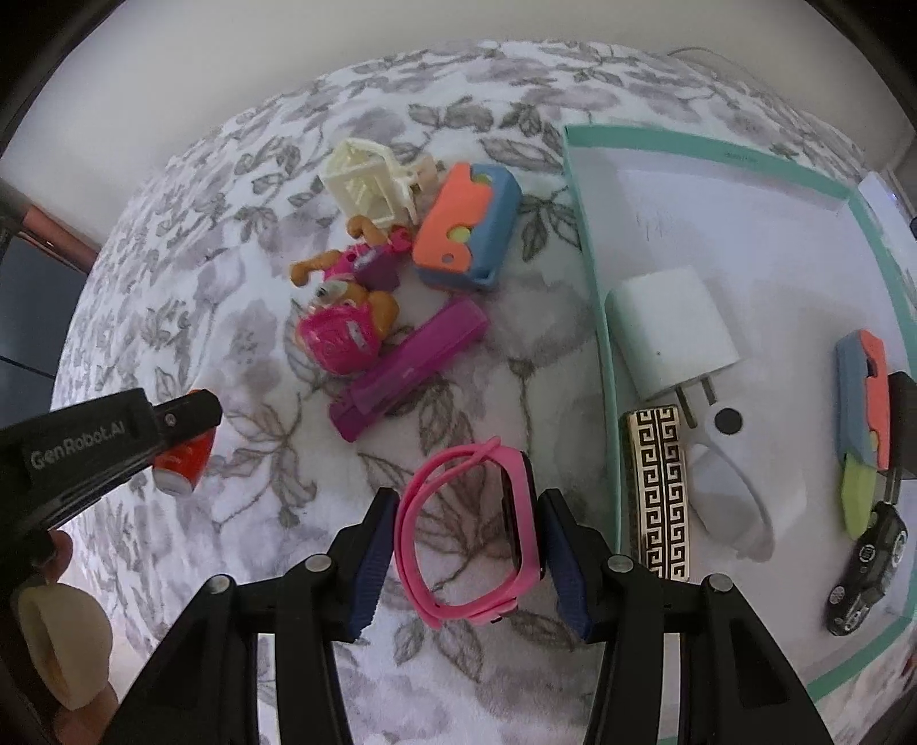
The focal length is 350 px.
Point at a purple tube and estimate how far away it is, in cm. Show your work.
Location: (459, 324)
Edges: (334, 425), (479, 308)
Apparent size = sqrt((479 - 334)^2 + (425 - 308)^2) = 186 px
Physical size: about 8.0 cm
Depth = focal length * physical size / apparent size = 350 * 8.0 / 186 = 15.1 cm
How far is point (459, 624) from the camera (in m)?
0.128
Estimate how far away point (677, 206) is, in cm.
14.2
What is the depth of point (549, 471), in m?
0.135
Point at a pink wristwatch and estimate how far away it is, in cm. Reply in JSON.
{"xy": [488, 609], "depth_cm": 10.5}
